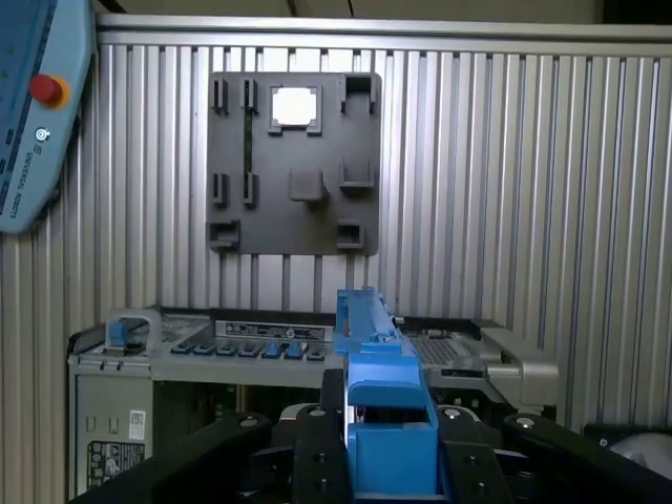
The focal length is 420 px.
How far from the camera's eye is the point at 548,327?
1.677ft

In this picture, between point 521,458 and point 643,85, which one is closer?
point 521,458

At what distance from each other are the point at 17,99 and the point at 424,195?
1.595 ft

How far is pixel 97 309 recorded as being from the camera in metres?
0.511

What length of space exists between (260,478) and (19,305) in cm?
55.7

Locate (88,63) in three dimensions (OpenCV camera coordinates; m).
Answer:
(-0.282, -0.222, 0.470)

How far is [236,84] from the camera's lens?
0.492 metres

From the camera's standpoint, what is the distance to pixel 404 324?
0.491 meters

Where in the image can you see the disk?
(371, 347)

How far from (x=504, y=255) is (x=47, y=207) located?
564 millimetres

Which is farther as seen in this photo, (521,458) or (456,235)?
(456,235)

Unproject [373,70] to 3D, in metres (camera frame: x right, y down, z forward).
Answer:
(0.046, -0.227, 0.503)

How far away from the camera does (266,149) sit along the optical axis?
0.496m

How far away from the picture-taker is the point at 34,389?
52.3cm

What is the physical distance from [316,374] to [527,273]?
31.1 cm

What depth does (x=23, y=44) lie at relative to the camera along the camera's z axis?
466 millimetres

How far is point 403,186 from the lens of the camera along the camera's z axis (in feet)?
1.662
